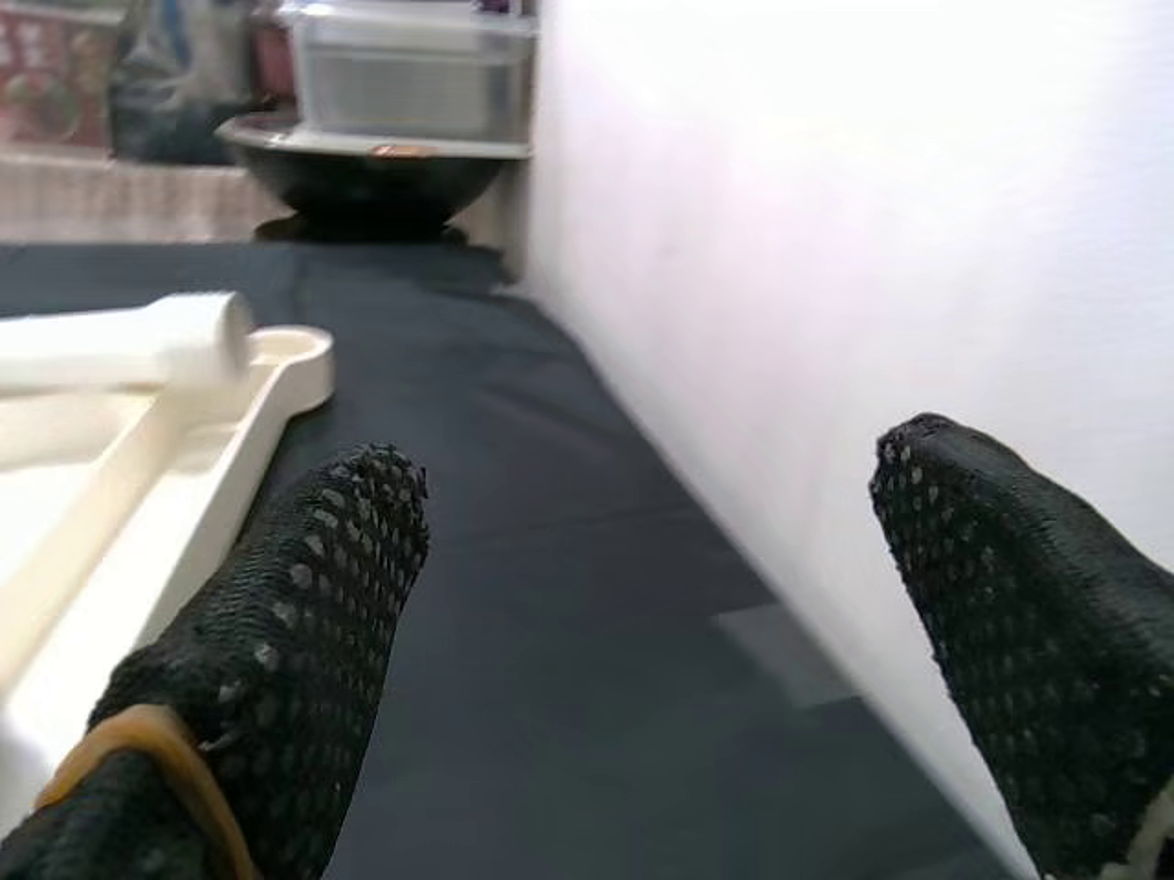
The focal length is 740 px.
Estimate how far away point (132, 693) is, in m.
0.056
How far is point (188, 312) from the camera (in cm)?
39.9
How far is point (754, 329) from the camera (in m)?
0.427
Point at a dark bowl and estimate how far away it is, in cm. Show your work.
Position in the image: (340, 182)
Endpoints: (236, 156), (470, 204)
Apparent size = sqrt((470 - 236)^2 + (204 - 156)^2) = 239 px
Real size: about 26.6 cm
Distance = focal length * real size / apparent size = 740 * 26.6 / 239 = 82.4 cm
